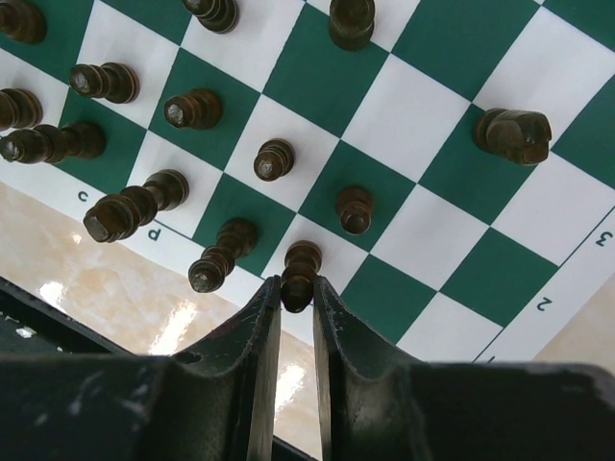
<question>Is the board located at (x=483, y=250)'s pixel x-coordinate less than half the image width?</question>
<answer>No</answer>
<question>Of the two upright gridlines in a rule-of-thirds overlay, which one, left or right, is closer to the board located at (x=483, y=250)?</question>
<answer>Right</answer>
